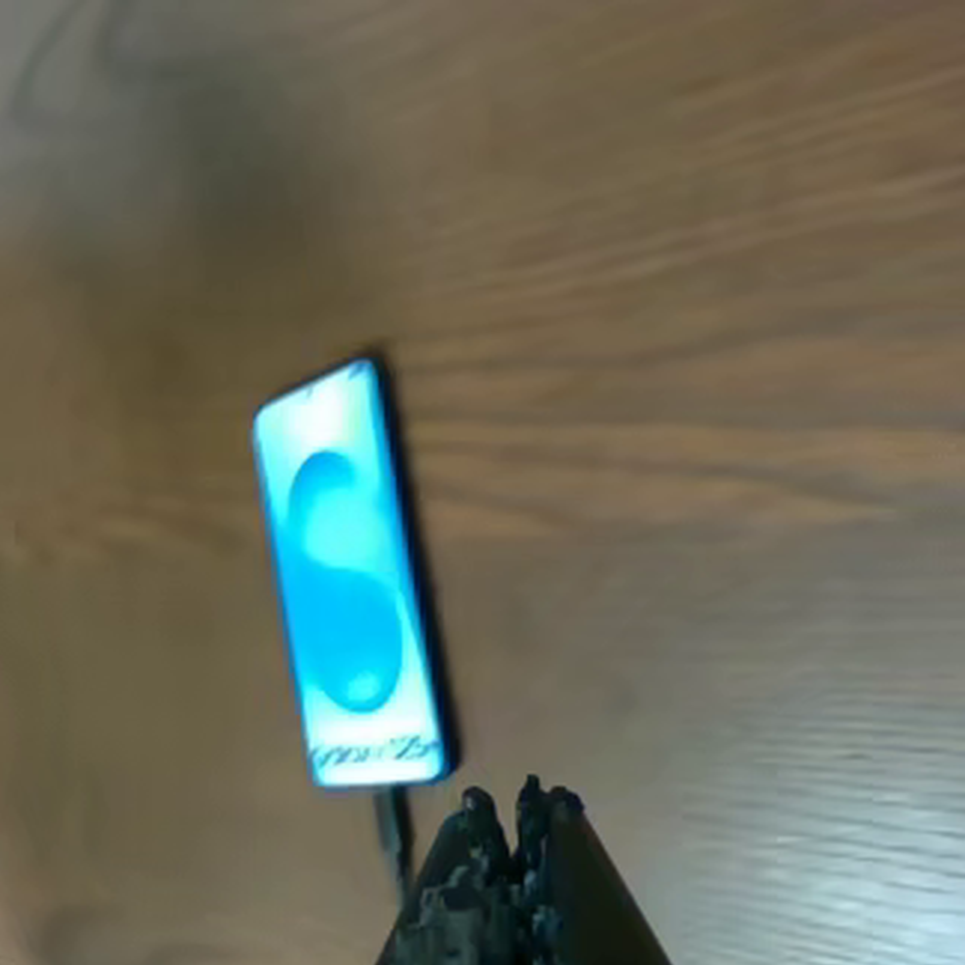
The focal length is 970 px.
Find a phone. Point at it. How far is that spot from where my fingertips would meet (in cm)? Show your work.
Where the fingertips would meet: at (480, 886), depth ≈ 9.5 cm
Phone: at (355, 609), depth ≈ 36.1 cm
Forward = object depth - fingertip depth = 36.1 - 9.5 = 26.6 cm
Right of the fingertips ≈ -4.7 cm
Down from the fingertips ≈ -0.6 cm
Distance = √(forward² + right² + down²) = √(26.6² + (-4.7)² + (-0.6)²) = 27.0 cm
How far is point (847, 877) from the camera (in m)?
0.263
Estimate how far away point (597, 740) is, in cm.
31.0
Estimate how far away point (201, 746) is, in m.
0.442
